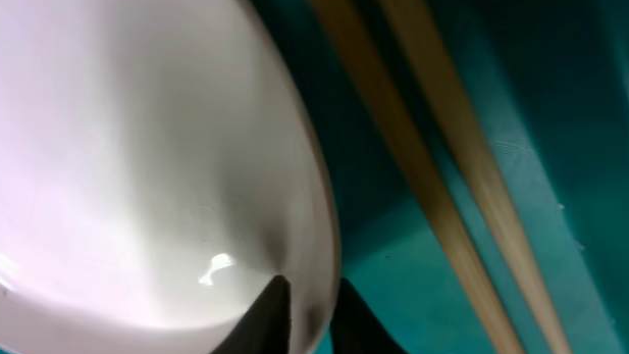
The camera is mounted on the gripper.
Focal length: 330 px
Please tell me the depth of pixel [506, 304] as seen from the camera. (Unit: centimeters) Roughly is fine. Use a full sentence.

The distance from the camera to pixel [506, 304] is 10 centimeters.

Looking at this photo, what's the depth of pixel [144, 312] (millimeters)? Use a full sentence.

Pixel [144, 312] lies at roughly 132 millimeters from the camera.

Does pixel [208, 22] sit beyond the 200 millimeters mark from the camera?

no

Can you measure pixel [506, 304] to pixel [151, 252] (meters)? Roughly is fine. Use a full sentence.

As the crow flies, pixel [506, 304] to pixel [151, 252] is 0.12 meters.

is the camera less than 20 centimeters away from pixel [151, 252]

yes

